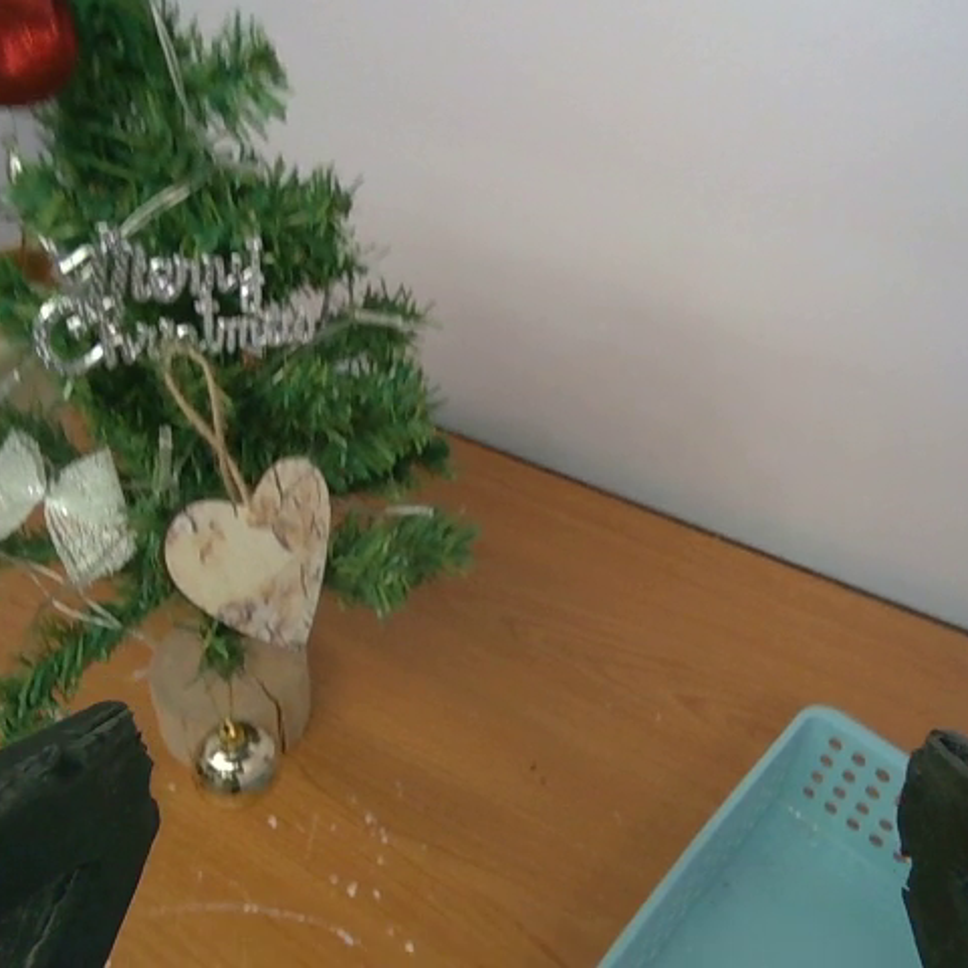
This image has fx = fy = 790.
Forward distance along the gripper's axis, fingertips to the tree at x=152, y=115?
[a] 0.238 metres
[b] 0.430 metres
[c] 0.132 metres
[a] 0.238 metres
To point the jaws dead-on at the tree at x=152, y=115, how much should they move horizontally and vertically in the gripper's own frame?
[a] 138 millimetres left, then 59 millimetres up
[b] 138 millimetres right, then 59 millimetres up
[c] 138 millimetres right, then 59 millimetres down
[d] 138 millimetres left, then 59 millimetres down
[a] 138 millimetres left, then 59 millimetres up
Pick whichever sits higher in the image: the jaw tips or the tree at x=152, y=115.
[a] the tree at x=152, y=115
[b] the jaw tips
[a] the tree at x=152, y=115
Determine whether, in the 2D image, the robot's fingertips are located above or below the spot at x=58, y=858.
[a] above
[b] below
[a] above
